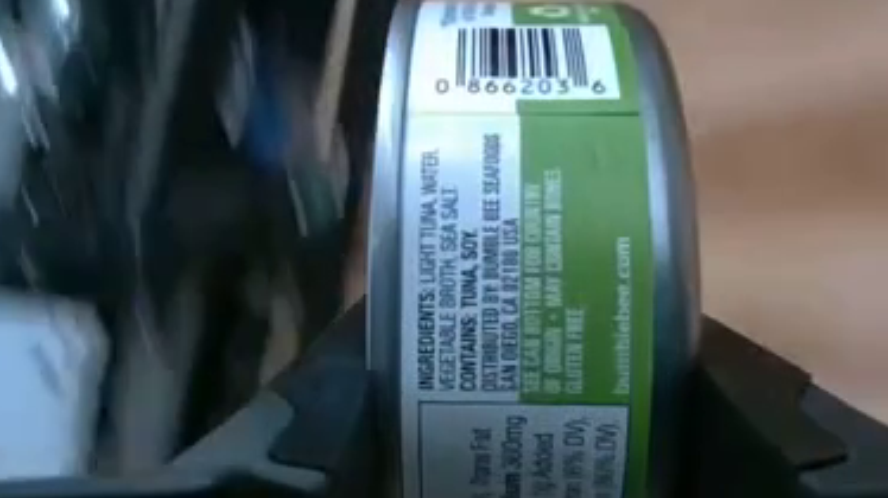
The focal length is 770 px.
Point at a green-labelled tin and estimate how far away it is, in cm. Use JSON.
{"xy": [530, 276], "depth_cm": 7.9}
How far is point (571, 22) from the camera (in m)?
0.093
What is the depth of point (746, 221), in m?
0.247
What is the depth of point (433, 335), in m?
0.079
